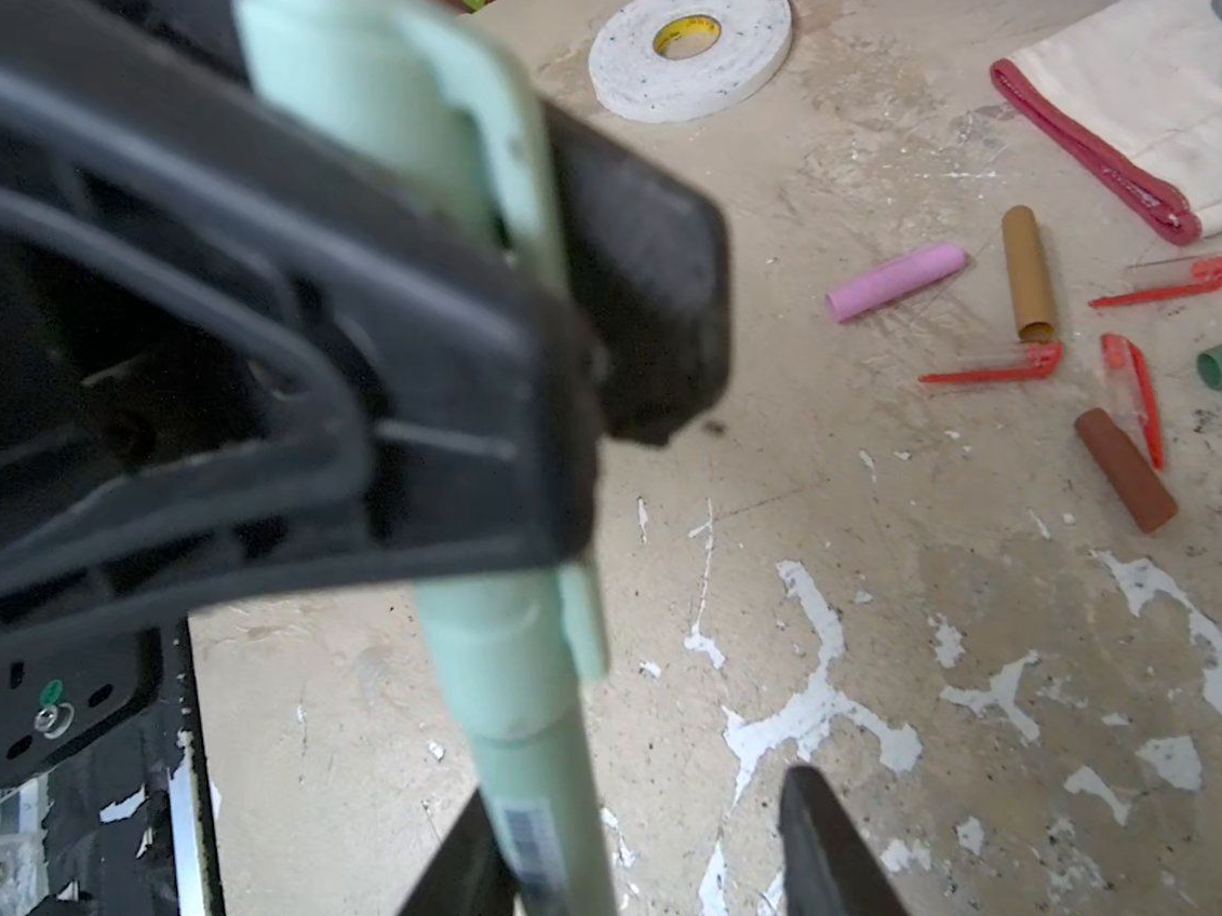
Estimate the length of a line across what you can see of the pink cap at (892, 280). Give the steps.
Physical span ≈ 5.9 cm
Edges: (829, 310), (962, 248)
Span in the image = √((962 − 829)² + (310 − 248)²) = 147 px
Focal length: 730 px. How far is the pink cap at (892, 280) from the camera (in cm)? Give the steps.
Depth = focal length × physical span / span in the image = 730 × 5.9 / 147 = 29.3 cm
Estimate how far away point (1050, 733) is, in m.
0.216
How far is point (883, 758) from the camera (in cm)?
22.4
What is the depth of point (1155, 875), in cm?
19.4
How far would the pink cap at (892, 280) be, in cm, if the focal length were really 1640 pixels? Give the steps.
Depth = focal length × physical span / span in the image = 1640 × 5.9 / 147 = 65.8 cm
